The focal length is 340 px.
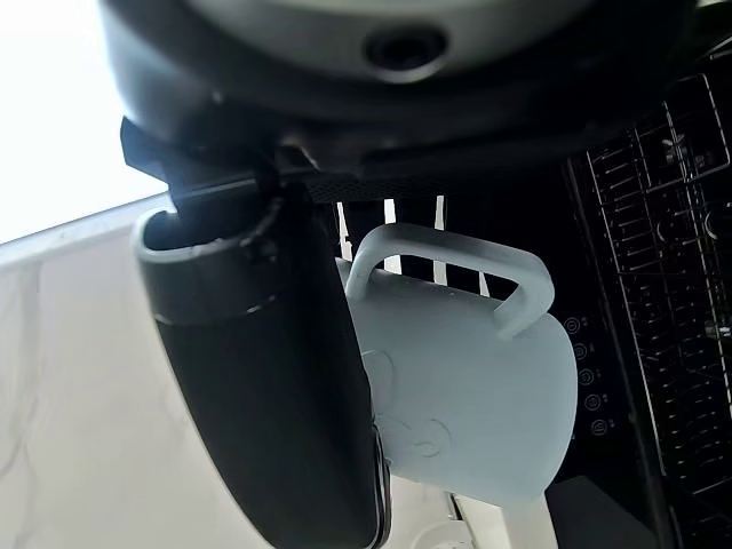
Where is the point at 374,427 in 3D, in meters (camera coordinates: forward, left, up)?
(0.110, -0.003, -0.045)

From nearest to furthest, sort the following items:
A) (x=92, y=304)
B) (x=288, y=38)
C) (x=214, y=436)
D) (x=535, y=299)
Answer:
(x=288, y=38) < (x=214, y=436) < (x=535, y=299) < (x=92, y=304)

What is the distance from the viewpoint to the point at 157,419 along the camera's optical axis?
1.823 ft

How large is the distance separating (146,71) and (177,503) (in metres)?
0.694

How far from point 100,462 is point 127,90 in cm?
70.7

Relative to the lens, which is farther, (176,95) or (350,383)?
(350,383)

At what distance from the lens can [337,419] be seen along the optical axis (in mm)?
70

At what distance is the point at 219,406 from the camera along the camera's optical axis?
62 millimetres

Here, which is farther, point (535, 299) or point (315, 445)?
point (535, 299)

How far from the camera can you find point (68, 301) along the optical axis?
552 mm

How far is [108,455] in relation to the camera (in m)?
0.555

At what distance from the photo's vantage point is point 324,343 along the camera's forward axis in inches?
2.61

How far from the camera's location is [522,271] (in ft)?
0.328

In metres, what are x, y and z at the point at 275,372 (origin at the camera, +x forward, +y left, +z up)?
(0.060, 0.015, -0.015)

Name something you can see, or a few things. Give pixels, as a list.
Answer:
- pale mug [469, 390]

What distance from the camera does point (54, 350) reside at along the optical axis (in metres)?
0.551

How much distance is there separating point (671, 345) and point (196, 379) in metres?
0.403

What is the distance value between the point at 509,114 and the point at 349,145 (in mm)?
24
